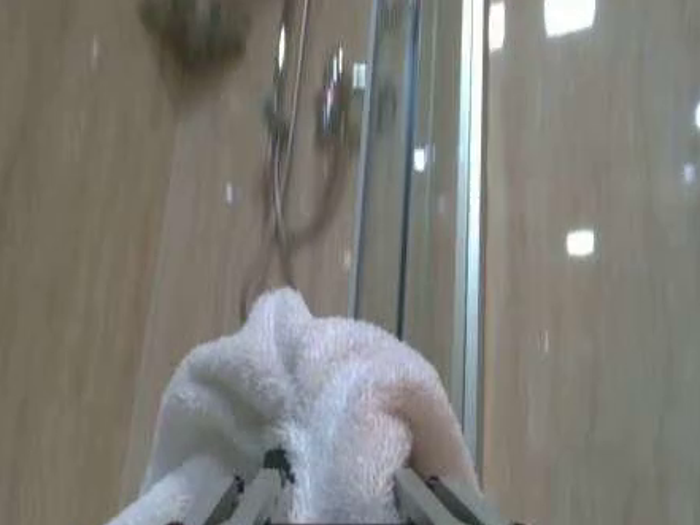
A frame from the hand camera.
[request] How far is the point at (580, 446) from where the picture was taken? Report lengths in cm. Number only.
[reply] 45.2
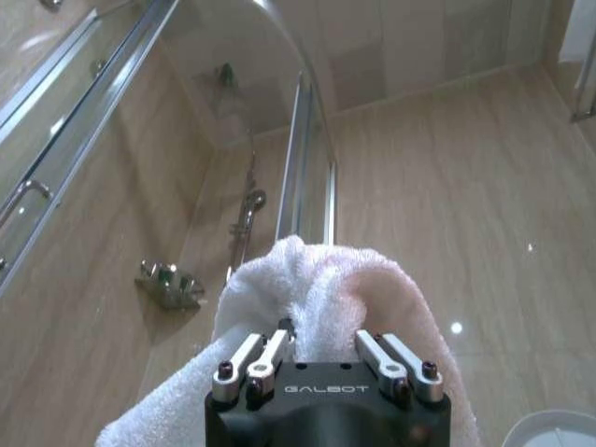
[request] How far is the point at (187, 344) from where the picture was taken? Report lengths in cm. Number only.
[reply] 135.9
